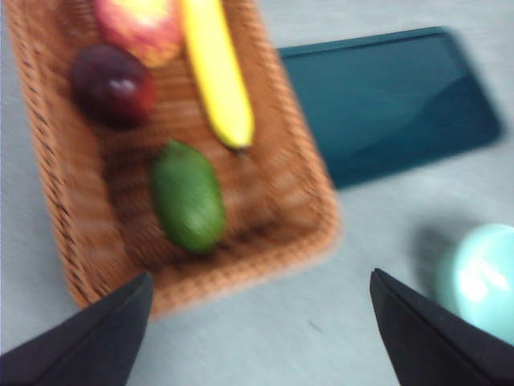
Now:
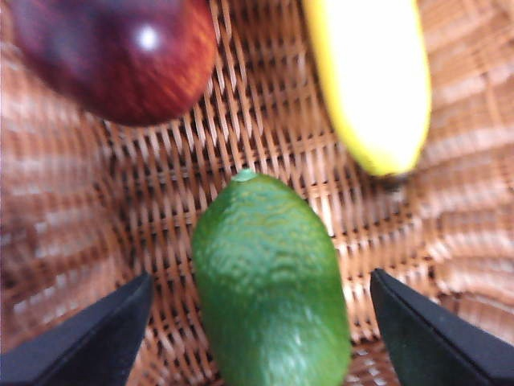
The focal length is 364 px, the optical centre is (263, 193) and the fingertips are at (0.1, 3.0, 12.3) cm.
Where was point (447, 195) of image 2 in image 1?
[266, 159]
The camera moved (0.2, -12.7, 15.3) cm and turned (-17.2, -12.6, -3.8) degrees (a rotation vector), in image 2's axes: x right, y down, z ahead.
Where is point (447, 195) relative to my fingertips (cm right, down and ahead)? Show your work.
Same point in image 1: (266, 159)
Lens distortion: small
With the camera's turn undone = (266, 159) rotated by (17.2, 12.6, 3.8) degrees = (358, 42)
Shift in y = 42 - 195 = -153 px
Pixels from centre = 42 - 193 = -151 px
Depth = (focal length · move down - pixels from centre · move ahead) / shift = (364 · (-12.7) - (-151) · 15.3) / (-153) = (-4622.8 - (-2310.3)) / (-153) = -2312.5 / (-153) = 15.1 cm
Right of the camera = (x - centre x) · depth / focal length = (447 - 263) · 15.1 / 364 = 7.6 cm
Down from the camera = (y - centre y) · depth / focal length = (195 - 193) · 15.1 / 364 = 0.1 cm
Offset = (right, down, depth) - fingertips = (7.6, 0.1, 15.1) - (0.1, 3.0, 12.3) = (7.5, -2.9, 2.8) cm
Would closing now pinch that exact spot? no
